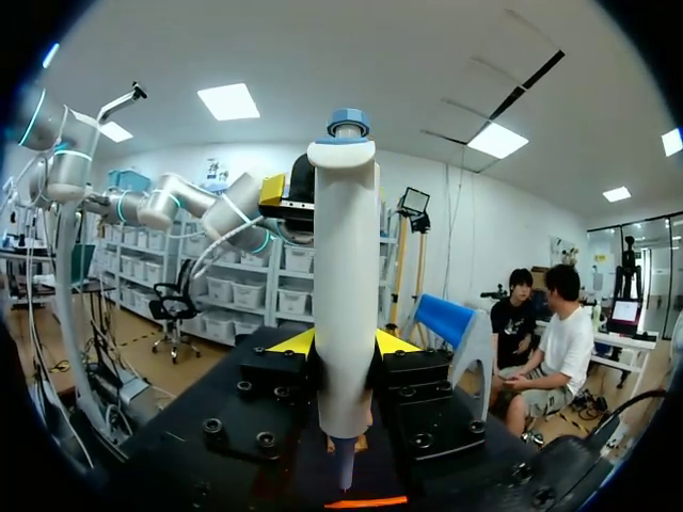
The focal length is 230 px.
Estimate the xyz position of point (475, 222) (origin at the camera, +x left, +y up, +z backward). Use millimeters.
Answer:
(-1829, 377, -2792)

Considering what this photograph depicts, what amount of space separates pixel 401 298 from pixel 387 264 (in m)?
0.506

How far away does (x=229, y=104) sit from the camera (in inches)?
71.91

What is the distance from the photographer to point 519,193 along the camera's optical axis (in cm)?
289.4

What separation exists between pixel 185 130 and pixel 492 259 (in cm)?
481.9

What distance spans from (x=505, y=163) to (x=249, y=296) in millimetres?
3570

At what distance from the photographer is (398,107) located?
186.6 cm

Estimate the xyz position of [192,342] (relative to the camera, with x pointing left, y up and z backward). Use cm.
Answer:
(168.4, -103.3, -190.0)

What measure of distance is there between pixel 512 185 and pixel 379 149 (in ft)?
7.751

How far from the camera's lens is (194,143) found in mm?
2649

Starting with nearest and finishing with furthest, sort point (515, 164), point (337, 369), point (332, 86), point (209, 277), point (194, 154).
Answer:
point (337, 369) < point (332, 86) < point (209, 277) < point (515, 164) < point (194, 154)

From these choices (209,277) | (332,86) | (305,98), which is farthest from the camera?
(209,277)

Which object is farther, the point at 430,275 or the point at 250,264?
the point at 430,275

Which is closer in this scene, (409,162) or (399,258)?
(399,258)

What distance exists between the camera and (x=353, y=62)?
1.338m

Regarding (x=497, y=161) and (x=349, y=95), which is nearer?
(x=349, y=95)

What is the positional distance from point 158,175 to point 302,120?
8.481ft

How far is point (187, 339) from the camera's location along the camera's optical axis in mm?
1878

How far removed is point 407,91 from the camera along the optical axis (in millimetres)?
1605

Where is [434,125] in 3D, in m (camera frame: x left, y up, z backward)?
(-0.965, 1.341, -2.040)

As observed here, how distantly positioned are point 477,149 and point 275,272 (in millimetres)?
2764

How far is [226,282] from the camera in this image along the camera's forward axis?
1.993 m

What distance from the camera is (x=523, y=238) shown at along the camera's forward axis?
2.836 metres
